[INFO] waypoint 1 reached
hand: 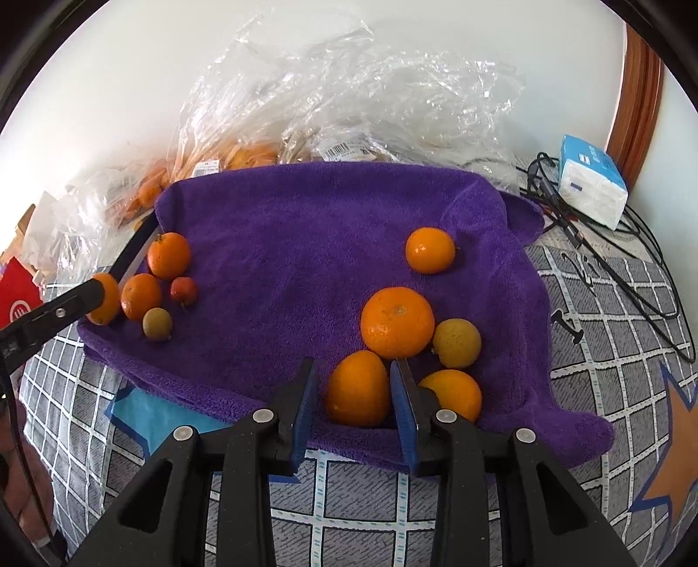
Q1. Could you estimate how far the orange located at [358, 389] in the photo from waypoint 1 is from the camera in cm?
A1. 11.2 cm

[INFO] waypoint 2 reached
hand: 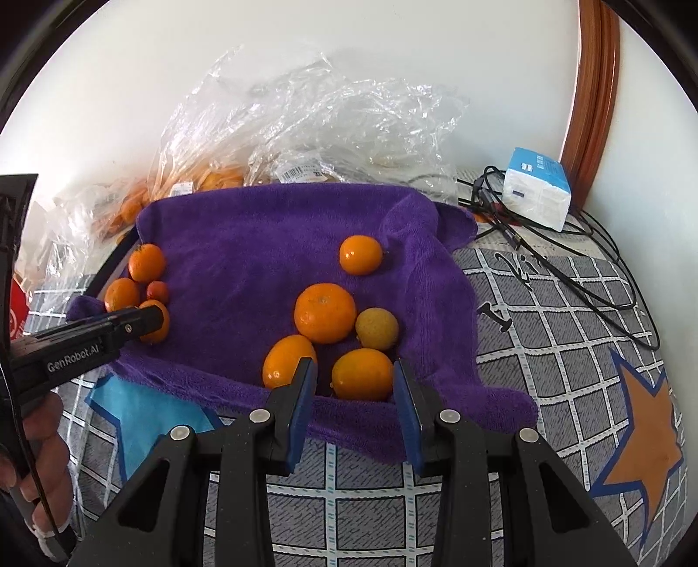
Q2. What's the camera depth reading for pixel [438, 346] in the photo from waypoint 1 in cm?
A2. 13.2 cm

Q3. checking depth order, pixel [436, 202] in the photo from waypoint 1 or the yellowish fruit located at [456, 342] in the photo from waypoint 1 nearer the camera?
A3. the yellowish fruit located at [456, 342] in the photo from waypoint 1

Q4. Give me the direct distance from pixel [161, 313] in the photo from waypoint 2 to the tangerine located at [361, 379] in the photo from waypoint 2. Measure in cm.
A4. 15.4 cm

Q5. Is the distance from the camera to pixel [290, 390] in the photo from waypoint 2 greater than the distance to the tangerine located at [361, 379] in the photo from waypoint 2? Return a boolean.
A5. false

